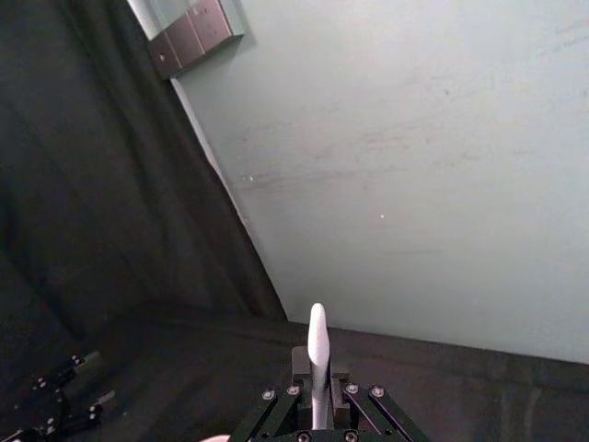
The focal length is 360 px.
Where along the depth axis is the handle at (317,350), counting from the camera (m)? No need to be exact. 0.15m from the camera.
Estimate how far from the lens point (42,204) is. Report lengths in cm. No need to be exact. Around 78cm.
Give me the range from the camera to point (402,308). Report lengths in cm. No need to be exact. Close to 85cm.
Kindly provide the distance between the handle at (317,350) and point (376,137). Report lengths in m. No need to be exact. Approximately 0.59m.
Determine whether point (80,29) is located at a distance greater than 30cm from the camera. Yes.
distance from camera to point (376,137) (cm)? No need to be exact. 68cm from the camera.
